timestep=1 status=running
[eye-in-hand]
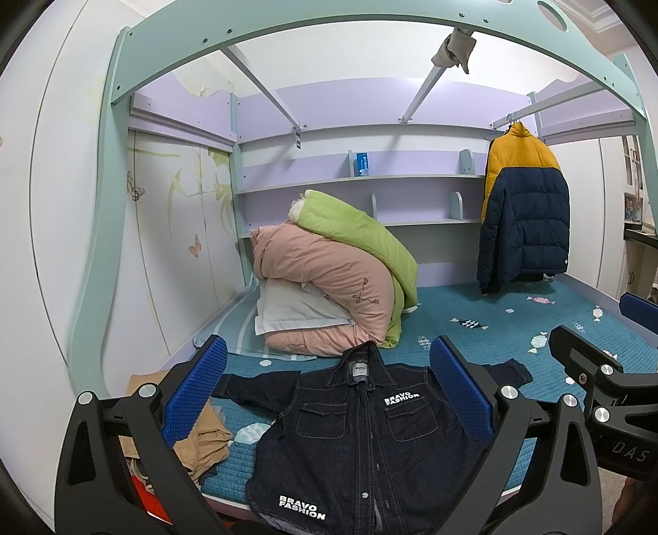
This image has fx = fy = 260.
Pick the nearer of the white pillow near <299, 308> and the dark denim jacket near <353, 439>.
The dark denim jacket.
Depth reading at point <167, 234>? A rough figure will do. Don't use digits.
Seven hundred eighty-five millimetres.
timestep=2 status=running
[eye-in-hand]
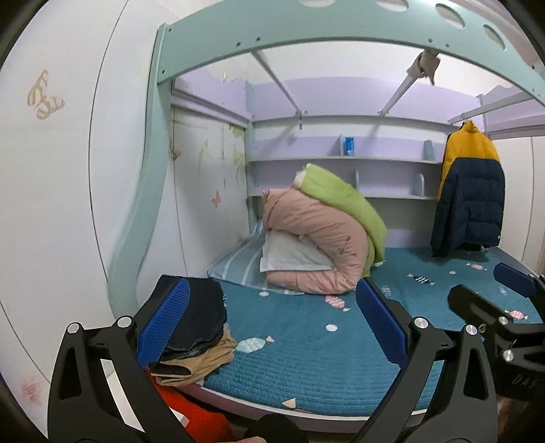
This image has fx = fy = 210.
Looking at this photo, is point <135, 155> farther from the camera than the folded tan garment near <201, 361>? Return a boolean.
True
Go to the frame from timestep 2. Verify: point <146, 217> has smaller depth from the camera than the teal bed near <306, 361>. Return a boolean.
False
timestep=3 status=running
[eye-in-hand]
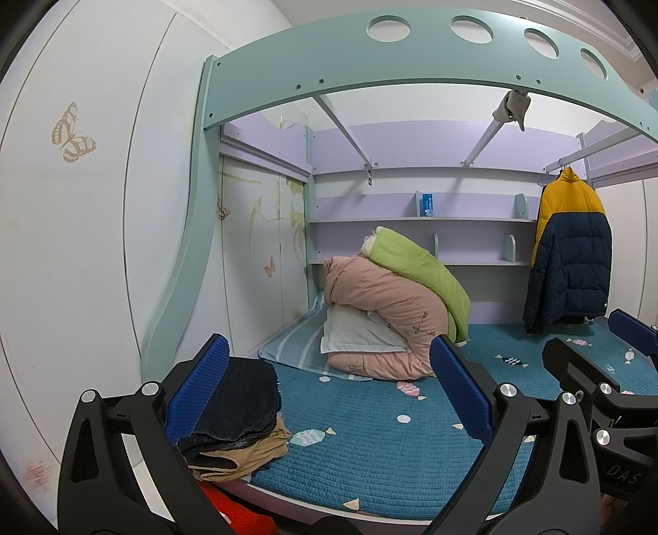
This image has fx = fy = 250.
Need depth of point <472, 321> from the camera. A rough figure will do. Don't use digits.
One thousand three hundred forty-one millimetres.
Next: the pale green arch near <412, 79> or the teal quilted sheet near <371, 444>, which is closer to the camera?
The pale green arch.
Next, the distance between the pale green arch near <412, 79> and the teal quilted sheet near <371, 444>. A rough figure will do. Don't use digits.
Nine hundred forty-six millimetres.
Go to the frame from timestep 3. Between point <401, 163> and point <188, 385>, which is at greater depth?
Point <401, 163>.
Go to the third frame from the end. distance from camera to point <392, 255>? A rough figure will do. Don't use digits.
Nine hundred sixty-six millimetres.
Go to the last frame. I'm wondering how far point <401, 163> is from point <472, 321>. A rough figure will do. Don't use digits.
One thousand thirty-nine millimetres.
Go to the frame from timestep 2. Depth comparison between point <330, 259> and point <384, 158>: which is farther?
Point <384, 158>.
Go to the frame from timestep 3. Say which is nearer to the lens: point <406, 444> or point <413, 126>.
Point <406, 444>.
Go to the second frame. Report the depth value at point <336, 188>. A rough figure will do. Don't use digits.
One thousand fifteen millimetres.
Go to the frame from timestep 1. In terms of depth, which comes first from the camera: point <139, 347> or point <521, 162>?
Point <139, 347>.
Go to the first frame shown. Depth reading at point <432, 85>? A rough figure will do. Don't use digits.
Six hundred seventy-nine millimetres.
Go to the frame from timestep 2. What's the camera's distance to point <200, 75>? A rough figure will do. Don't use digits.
Seven hundred eighty-two millimetres.
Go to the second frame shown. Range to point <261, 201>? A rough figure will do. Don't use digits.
One thousand four hundred eighty-nine millimetres.
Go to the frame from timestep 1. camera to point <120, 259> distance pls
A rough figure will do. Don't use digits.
Five hundred fifty-three millimetres.
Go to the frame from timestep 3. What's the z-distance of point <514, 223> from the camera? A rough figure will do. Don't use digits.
One thousand one hundred twenty-one millimetres.
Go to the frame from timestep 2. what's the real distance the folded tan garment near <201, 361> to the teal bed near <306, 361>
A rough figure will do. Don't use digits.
Three hundred eighteen millimetres.
